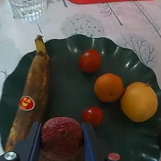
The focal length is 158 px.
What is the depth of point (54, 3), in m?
0.321
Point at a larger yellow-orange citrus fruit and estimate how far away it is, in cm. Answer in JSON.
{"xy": [139, 101], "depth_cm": 17.5}
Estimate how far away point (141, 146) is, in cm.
18.7
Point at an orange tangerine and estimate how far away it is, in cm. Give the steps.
Pixel: (108, 87)
Opposite edges: (102, 74), (114, 101)
Apparent size = sqrt((114 - 102)**2 + (101 - 74)**2) = 30 px
Real size ~ 3.9 cm
Distance from the camera = focal length * real size / apparent size = 158 * 3.9 / 30 = 20.5 cm
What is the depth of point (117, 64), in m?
0.239
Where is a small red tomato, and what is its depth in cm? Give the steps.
Pixel: (90, 60)
Opposite edges: (89, 49), (89, 73)
Apparent size = 73 - 49 = 24 px
Real size ~ 3.5 cm
Distance from the camera = focal length * real size / apparent size = 158 * 3.5 / 24 = 23.0 cm
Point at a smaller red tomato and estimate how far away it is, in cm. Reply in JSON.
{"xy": [93, 116], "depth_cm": 18.8}
